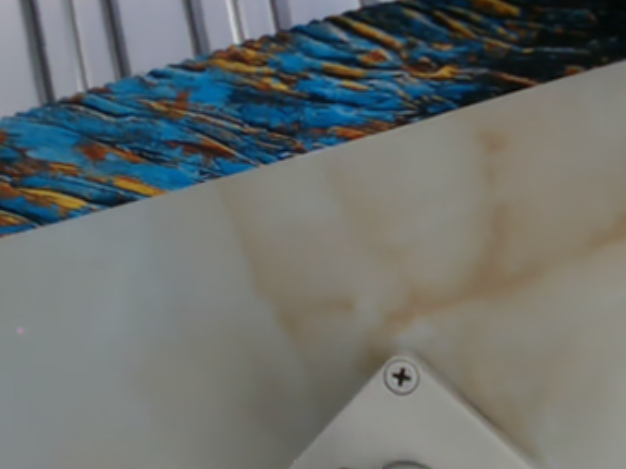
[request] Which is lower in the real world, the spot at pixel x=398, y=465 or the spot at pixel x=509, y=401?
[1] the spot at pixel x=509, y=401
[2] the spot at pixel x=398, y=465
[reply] 1
